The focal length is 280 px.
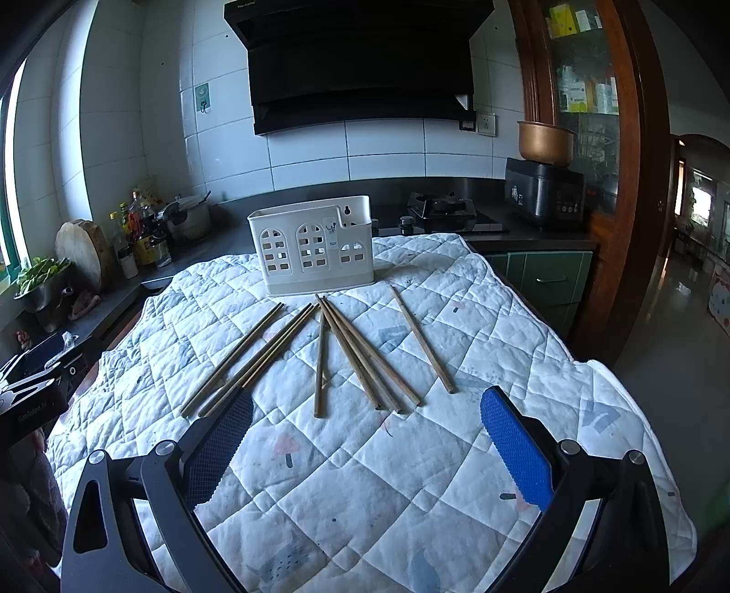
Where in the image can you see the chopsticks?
[361,356]

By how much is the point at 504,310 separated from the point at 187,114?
141.4 centimetres

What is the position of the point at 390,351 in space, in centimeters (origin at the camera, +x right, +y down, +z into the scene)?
(3.2, 4.8, 33.2)

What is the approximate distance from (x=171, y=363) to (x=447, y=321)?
397 mm

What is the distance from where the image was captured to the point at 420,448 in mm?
219

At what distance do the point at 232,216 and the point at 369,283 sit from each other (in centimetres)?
93.7

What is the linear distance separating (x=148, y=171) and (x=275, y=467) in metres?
1.476

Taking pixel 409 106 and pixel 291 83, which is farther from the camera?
pixel 409 106

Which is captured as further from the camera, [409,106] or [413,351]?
[409,106]

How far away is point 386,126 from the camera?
3.223 ft

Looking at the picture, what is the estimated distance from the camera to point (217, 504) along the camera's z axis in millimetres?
171

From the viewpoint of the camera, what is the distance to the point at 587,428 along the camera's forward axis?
18.6 centimetres

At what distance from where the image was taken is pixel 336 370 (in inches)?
12.25

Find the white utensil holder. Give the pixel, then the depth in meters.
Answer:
(315, 246), 0.430 meters

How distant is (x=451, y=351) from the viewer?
32.1 cm

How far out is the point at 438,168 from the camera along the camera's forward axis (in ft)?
3.568

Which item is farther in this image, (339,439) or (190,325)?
(190,325)

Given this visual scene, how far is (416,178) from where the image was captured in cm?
108.8

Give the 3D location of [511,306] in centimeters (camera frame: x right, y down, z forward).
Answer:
(22.7, -0.7, 39.0)
